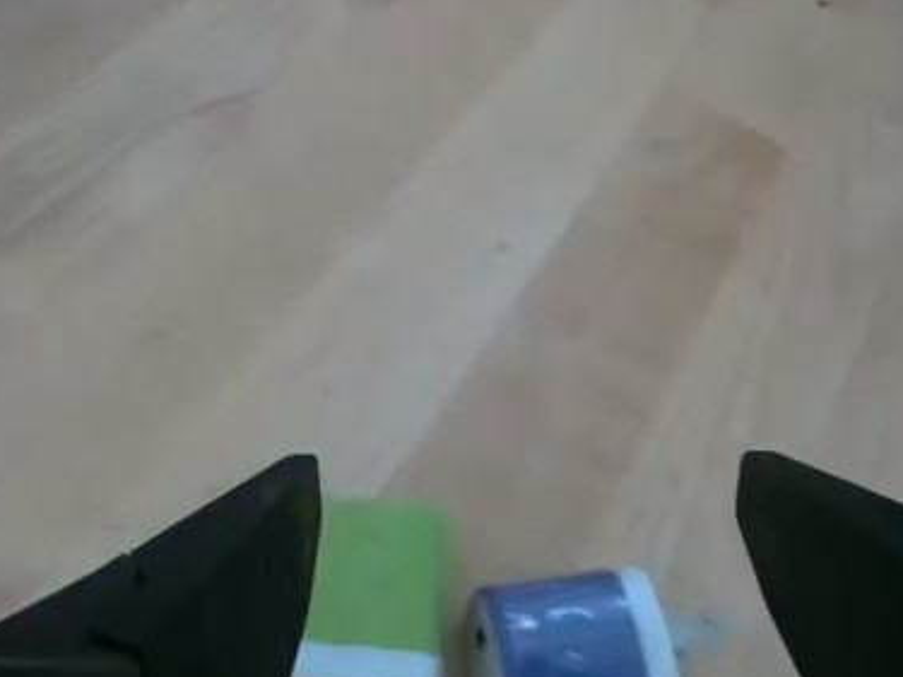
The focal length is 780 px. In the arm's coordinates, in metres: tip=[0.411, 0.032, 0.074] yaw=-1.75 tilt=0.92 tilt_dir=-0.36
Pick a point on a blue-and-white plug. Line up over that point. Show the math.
Blue-and-white plug: at (574, 649)
Going straight down, the gripper lands at: (451, 567)
Offset right in the picture ≈ 0.023 m
Offset up in the picture ≈ -0.014 m
Picture right, in the arm's axes = (cos(yaw), sin(yaw)) = (cos(-1.75), sin(-1.75)) = (-0.178, -0.984)
Picture up, in the arm's axes = (-sin(yaw), cos(yaw)) = (0.984, -0.178)
Move = offset right × picture right + offset up × picture up = 0.023 × (-0.178, -0.984) + (-0.014) × (0.984, -0.178) = (-0.018, -0.020) m
Goal = tip + move = (0.411, 0.032) + (-0.018, -0.020) = (0.393, 0.012) m
Length of the move = √((-0.018)² + (-0.020)²) = 0.027 m
Already lined up (within 0.02 m)? 0.027 ≥ 0.02, so no
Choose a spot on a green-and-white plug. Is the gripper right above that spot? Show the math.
Green-and-white plug: at (376, 601)
Going straight down, the gripper lands at: (451, 567)
Offset right in the picture ≈ -0.015 m
Offset up in the picture ≈ -0.008 m
Picture right, in the arm's axes = (cos(yaw), sin(yaw)) = (cos(-1.75), sin(-1.75)) = (-0.178, -0.984)
Picture up, in the arm's axes = (-sin(yaw), cos(yaw)) = (0.984, -0.178)
Move = offset right × picture right + offset up × picture up = -0.015 × (-0.178, -0.984) + (-0.008) × (0.984, -0.178) = (-0.005, 0.016) m
Goal = tip + move = (0.411, 0.032) + (-0.005, 0.016) = (0.406, 0.048) m
Length of the move = √((-0.005)² + 0.016²) = 0.017 m
Lined up (within 0.02 m)? 0.017 < 0.02, so yes
